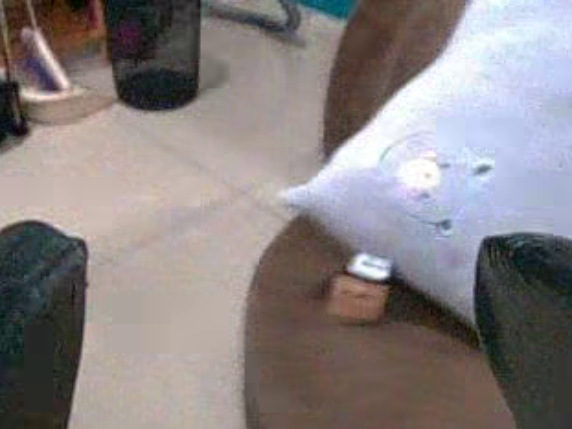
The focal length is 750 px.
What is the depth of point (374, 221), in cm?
59.3
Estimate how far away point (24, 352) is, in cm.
7.2
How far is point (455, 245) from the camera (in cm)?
56.4
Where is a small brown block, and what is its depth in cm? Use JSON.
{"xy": [359, 299], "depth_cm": 62.3}
